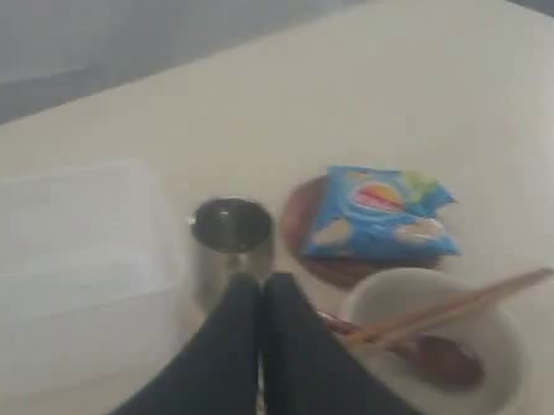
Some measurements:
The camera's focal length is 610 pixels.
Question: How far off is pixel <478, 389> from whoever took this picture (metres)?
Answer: 0.434 metres.

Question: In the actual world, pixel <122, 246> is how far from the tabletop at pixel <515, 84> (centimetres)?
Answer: 54.5 centimetres.

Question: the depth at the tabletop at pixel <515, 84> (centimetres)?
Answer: 78.8 centimetres.

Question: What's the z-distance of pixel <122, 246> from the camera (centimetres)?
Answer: 54.0 centimetres.

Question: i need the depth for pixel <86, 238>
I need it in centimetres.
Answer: 53.2 centimetres.

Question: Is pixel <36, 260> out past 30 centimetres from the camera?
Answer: Yes.

